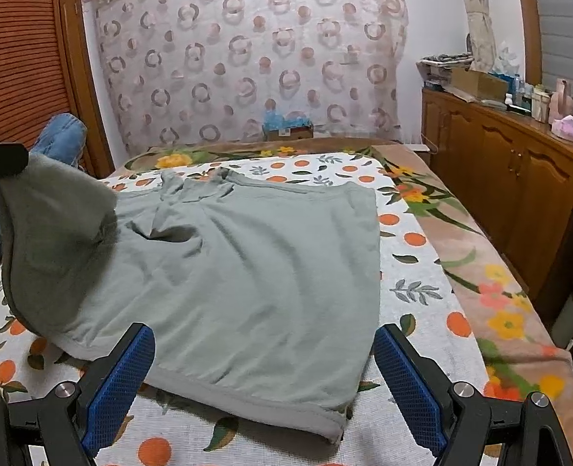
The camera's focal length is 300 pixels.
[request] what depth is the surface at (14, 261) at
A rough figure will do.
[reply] Roughly 15 centimetres from the viewpoint.
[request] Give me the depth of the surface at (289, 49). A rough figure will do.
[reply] It's roughly 180 centimetres from the lens.
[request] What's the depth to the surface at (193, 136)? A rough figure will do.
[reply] 211 centimetres from the camera.
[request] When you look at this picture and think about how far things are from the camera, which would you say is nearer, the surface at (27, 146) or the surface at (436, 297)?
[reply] That's the surface at (436, 297).
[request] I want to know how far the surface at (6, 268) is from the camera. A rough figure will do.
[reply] Roughly 14 centimetres.
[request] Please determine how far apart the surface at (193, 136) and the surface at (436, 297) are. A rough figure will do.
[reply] Looks like 220 centimetres.
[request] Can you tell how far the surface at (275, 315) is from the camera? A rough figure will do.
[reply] The surface at (275, 315) sits about 17 centimetres away.
